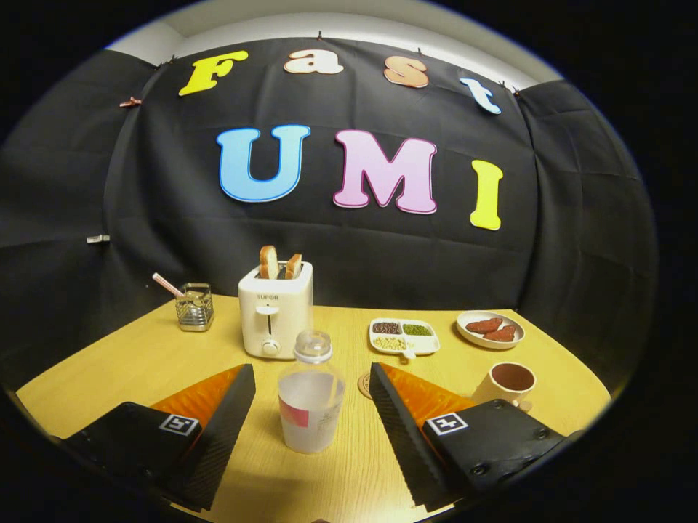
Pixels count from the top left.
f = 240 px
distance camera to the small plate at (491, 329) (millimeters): 518
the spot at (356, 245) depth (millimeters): 750
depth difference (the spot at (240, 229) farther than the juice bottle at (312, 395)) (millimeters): 530
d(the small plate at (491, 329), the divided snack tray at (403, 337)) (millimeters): 257
